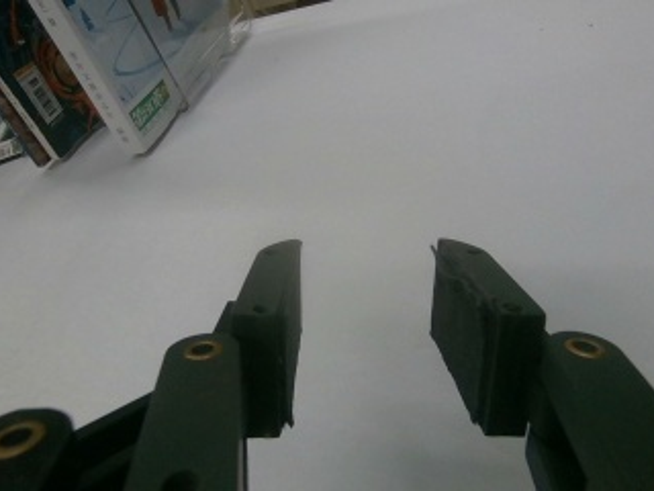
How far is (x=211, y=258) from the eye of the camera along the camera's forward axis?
0.216 m

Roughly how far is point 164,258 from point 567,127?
0.669ft

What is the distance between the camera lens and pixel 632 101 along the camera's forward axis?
20.1 cm

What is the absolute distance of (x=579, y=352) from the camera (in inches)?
2.65

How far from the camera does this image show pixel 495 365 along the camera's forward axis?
73mm

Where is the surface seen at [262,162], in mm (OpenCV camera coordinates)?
(-38, -49, 261)

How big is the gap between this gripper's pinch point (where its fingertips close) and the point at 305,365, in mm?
63

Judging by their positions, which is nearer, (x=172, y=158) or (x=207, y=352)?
(x=207, y=352)

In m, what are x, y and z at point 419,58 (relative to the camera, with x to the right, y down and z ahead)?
(0.060, -0.122, 0.288)

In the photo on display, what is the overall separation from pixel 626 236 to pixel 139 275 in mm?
212

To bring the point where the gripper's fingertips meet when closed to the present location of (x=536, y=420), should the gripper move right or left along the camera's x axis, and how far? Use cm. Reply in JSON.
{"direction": "right", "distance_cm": 2.4}

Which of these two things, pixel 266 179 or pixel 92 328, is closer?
pixel 92 328

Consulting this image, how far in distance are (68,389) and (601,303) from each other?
8.15 inches

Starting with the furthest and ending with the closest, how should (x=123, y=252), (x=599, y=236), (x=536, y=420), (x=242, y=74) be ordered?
(x=242, y=74), (x=123, y=252), (x=599, y=236), (x=536, y=420)

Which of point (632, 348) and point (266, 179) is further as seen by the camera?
point (266, 179)

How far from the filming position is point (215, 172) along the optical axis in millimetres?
268

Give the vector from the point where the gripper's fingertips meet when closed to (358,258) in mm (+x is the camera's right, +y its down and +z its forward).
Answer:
(4, -1, 75)

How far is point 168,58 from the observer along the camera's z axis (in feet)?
1.050

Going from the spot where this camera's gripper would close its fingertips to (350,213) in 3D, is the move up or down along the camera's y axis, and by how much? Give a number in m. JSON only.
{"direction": "up", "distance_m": 0.021}

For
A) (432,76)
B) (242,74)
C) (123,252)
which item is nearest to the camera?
(123,252)

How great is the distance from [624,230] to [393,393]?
0.102 m

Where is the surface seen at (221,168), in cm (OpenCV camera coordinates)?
(-6.4, -4.7, 26.9)

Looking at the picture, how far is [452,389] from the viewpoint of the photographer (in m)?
0.139

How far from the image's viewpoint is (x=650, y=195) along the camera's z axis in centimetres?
16.4

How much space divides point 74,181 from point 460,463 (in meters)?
0.314

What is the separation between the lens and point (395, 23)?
0.336 metres

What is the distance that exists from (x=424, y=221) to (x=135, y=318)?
0.137m
